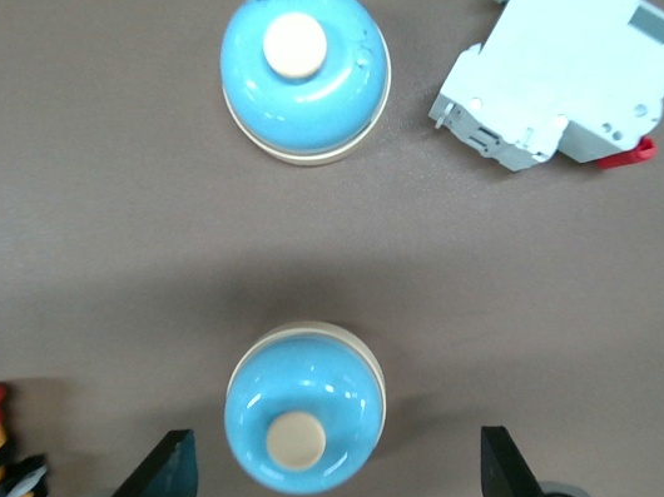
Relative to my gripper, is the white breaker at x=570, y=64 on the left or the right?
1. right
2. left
1
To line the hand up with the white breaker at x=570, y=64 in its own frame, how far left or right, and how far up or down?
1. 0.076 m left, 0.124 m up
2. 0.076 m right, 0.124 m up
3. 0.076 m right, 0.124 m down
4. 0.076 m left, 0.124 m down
2
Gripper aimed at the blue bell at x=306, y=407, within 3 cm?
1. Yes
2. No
1
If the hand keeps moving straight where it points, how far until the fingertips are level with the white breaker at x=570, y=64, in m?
0.006 m
